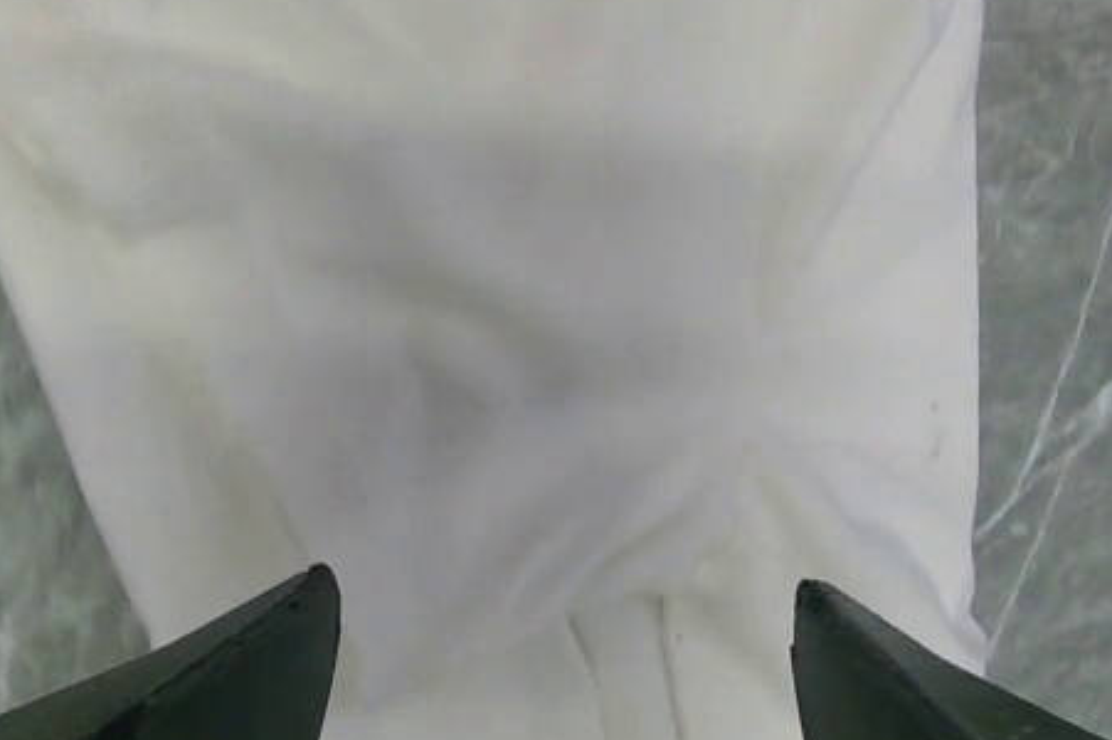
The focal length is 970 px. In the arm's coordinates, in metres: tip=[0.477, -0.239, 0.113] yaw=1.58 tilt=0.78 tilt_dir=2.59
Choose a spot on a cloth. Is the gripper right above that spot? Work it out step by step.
Cloth: pixel (491, 247)
Where the gripper would land: (390, 468)
Gap right in the picture ≈ 0.026 m
Gap up in the picture ≈ 0.052 m
Picture right, in the arm's axes = (cos(yaw), sin(yaw)) = (cos(1.58), sin(1.58)) = (-0.009, 1.000)
Picture up, in the arm's axes = (-sin(yaw), cos(yaw)) = (-1.000, -0.009)
Move = gap right * picture right + gap up * picture up = 0.026 * (-0.009, 1.000) + 0.052 * (-1.000, -0.009) = (-0.052, 0.026) m
Target = tip + move = (0.477, -0.239) + (-0.052, 0.026) = (0.425, -0.213) m
Length of the move = sqrt((-0.052)^2 + 0.026^2) = 0.058 m
Lined up (within 0.02 m)? 0.058 >= 0.02, so no
